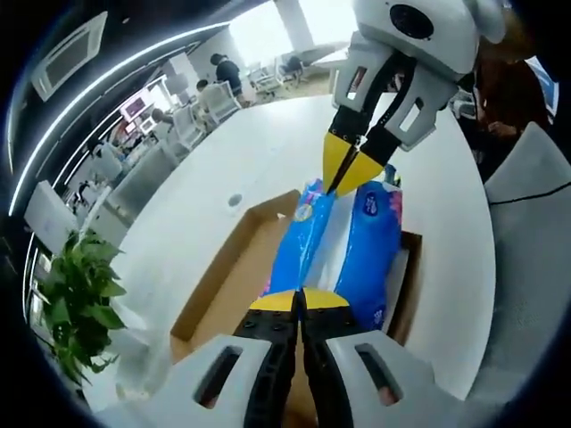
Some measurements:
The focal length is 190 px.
Q: The open cardboard shoe box at (x=234, y=267) and the spot at pixel (x=177, y=64): distance?
1) 649.6 cm
2) 335.7 cm
A: 1) 649.6 cm
Q: How far back from the spot at pixel (x=424, y=274) is the open cardboard shoe box at (x=234, y=267) along the optical axis?
1) 20.3 cm
2) 9.8 cm
A: 2) 9.8 cm
Q: Identify whichever of the long white table at (x=214, y=152) and the person at (x=222, y=71) lies farther from the camera.
1) the person
2) the long white table
A: 1) the person
Q: How much more distant from the viewpoint is the spot at pixel (x=320, y=83) than the spot at pixel (x=168, y=116)?
1) 70.2 cm
2) 142.0 cm
A: 2) 142.0 cm
Q: How much farther from the camera is the spot at pixel (x=152, y=202) than the spot at pixel (x=346, y=183)?
1) 55.9 cm
2) 105.9 cm
A: 1) 55.9 cm
Q: Which is at a greater distance from the camera, the spot at pixel (x=357, y=309) or the spot at pixel (x=177, y=64)?
1) the spot at pixel (x=177, y=64)
2) the spot at pixel (x=357, y=309)
A: 1) the spot at pixel (x=177, y=64)
